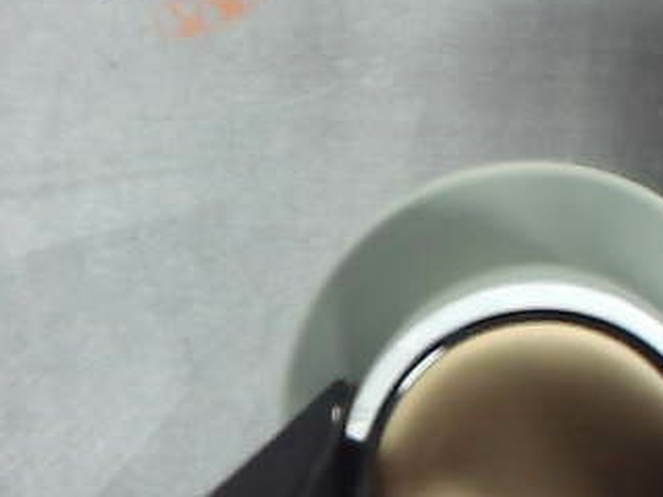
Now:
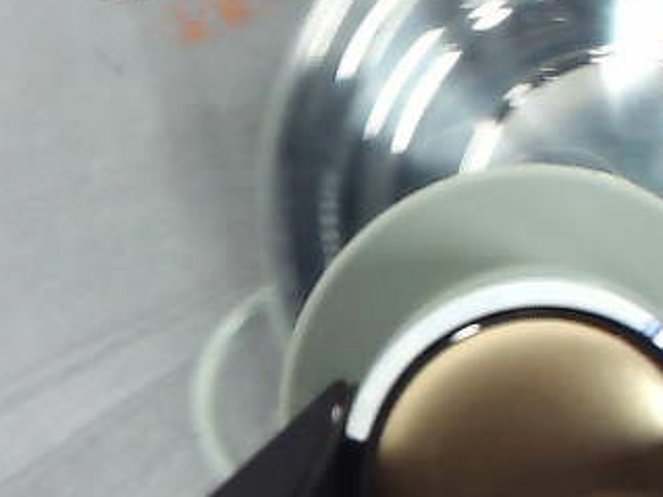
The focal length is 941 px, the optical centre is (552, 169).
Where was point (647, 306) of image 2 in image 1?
moved
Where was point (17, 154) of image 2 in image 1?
[500, 31]
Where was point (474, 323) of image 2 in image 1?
moved
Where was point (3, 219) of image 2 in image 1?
[469, 85]
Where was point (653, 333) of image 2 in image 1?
moved
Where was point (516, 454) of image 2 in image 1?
moved
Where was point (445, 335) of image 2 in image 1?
moved
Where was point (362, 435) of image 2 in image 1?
on the gripper
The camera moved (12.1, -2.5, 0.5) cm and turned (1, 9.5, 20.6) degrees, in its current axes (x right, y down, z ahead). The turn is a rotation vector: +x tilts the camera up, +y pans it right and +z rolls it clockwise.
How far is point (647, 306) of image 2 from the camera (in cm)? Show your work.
In image 1: it moved, so can't triangulate
Depth: about 10.8 cm
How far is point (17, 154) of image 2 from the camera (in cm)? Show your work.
In image 1: (500, 31)
Lens distortion: small
With the camera's turn undone = (500, 31) rotated by (-1, -9.5, -20.6) degrees = (300, 100)
Disparity in x = 300 - 17 = 283 px
Pixels from centre = 300 - 552 = -252 px
Depth = (focal length * move right - pixels from centre * move ahead) / disparity = (941 * 12.1 - (-252) * 0.5) / 283 = (11386.1 - (-126)) / 283 = 11512.1 / 283 = 40.7 cm
